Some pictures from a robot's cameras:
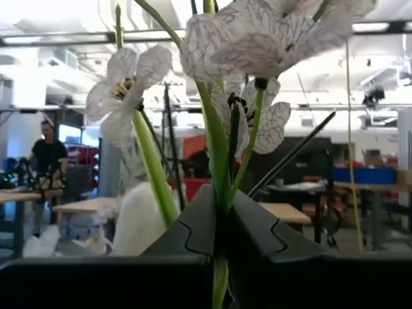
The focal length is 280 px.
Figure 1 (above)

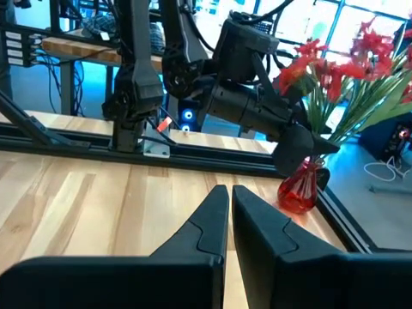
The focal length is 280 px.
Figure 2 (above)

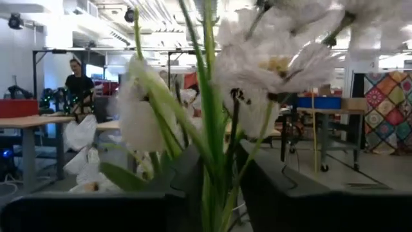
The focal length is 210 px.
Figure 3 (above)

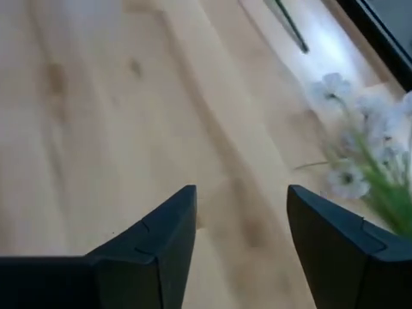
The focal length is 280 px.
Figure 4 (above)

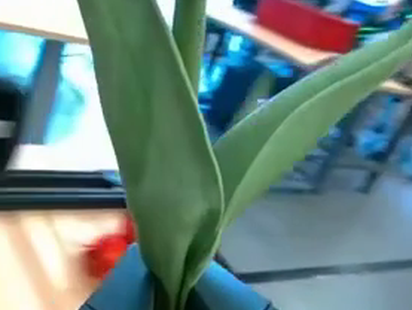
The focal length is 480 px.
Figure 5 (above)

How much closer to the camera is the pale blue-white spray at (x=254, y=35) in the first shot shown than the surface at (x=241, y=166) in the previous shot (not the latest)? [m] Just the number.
0.14
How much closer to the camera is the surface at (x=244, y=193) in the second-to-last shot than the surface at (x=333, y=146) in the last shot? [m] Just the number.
3.12
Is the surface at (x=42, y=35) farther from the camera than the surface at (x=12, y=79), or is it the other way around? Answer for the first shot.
surface at (x=12, y=79)
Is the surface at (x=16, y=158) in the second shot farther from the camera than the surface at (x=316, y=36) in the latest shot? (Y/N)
N.
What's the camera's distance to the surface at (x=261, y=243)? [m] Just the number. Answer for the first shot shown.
0.07
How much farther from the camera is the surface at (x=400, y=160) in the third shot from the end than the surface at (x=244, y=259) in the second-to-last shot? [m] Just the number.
3.57
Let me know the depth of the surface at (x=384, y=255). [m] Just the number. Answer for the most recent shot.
2.90
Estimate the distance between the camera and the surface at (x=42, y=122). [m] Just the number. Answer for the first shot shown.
3.72
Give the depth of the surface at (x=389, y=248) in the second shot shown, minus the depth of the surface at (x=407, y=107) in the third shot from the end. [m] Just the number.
-2.29
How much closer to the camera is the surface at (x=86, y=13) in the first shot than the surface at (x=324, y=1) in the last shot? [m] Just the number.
1.61
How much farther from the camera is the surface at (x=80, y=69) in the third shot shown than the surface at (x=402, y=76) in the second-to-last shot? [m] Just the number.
3.27
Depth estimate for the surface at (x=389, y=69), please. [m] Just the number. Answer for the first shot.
3.89
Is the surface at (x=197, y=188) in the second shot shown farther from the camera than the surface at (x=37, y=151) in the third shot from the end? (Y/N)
N.
